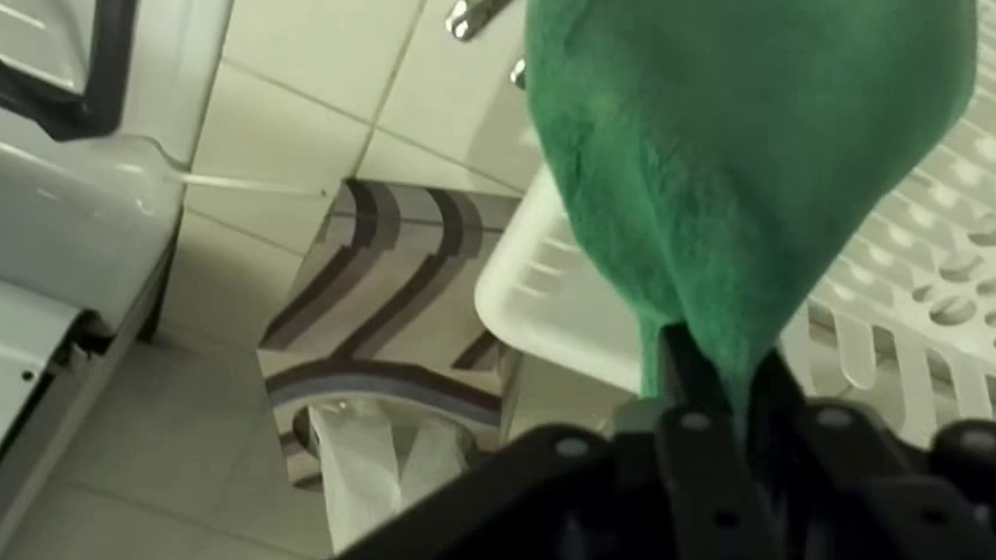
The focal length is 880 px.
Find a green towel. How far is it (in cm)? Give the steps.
Location: (751, 25)
Edge pixels: (535, 124), (950, 124)
Size in pixels = 950 − 535 = 415 px
Actual size ≈ 7.7 cm
Distance = focal length × actual size / size in pixels = 880 × 7.7 / 415 = 16.3 cm
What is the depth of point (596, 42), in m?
0.160
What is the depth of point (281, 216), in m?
0.502
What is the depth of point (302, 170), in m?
0.478
